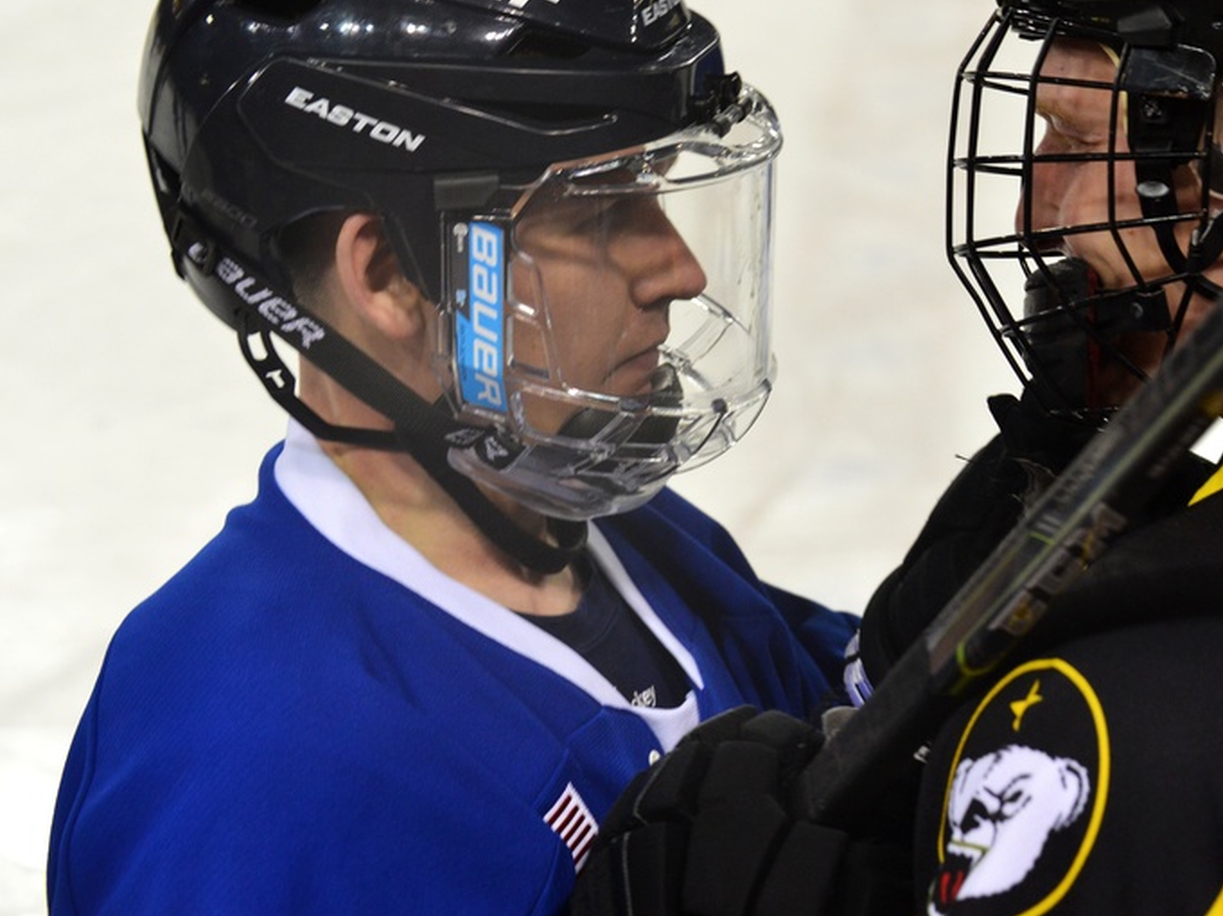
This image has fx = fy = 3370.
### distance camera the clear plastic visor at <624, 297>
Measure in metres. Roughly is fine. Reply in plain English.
About 1.6 metres.

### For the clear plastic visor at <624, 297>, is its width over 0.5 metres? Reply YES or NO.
NO.

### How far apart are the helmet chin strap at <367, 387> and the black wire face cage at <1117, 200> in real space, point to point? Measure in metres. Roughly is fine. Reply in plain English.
0.4 metres or so.

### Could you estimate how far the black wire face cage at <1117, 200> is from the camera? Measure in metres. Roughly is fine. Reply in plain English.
Depth: 1.5 metres.

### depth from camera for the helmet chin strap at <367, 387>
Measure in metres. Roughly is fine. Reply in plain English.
Looks like 1.6 metres.

